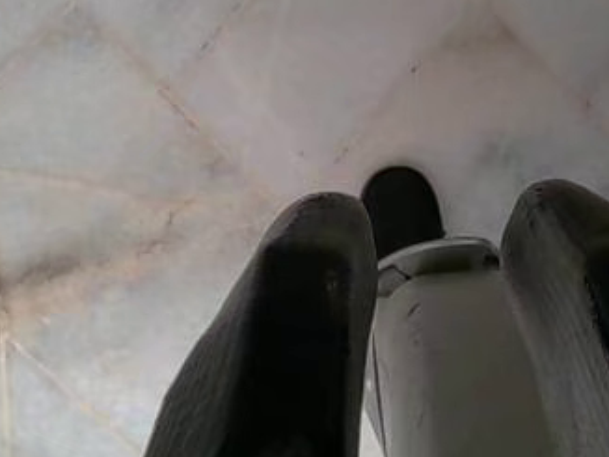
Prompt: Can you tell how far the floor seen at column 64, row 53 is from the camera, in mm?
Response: 680mm

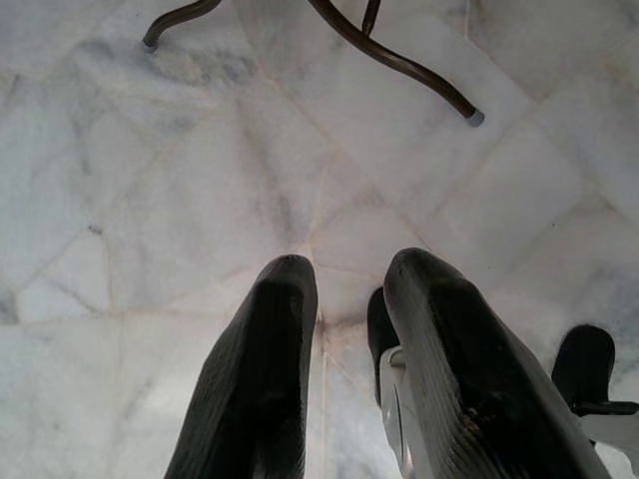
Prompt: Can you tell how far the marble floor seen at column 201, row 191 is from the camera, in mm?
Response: 761mm

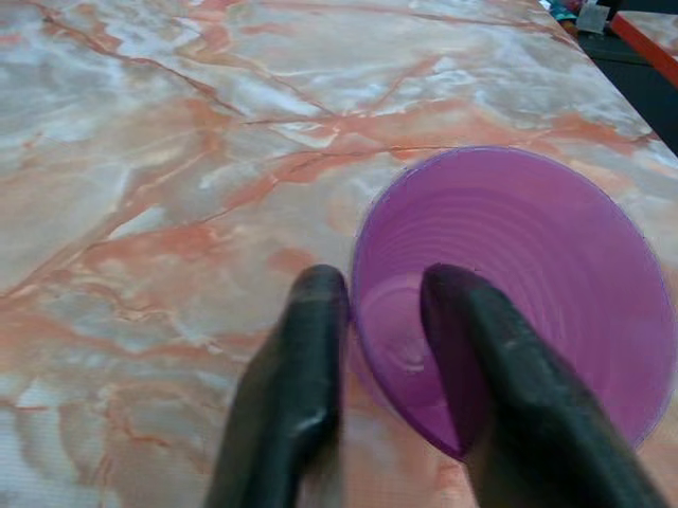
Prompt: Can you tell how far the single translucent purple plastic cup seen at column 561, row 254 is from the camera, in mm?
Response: 140mm

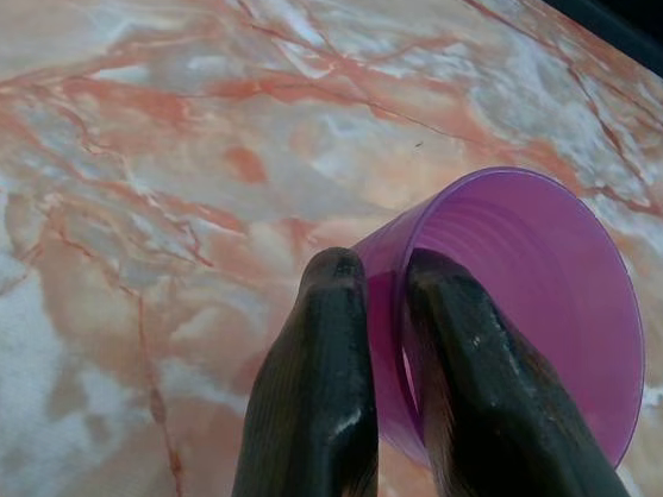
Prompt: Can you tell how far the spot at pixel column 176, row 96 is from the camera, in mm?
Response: 262mm

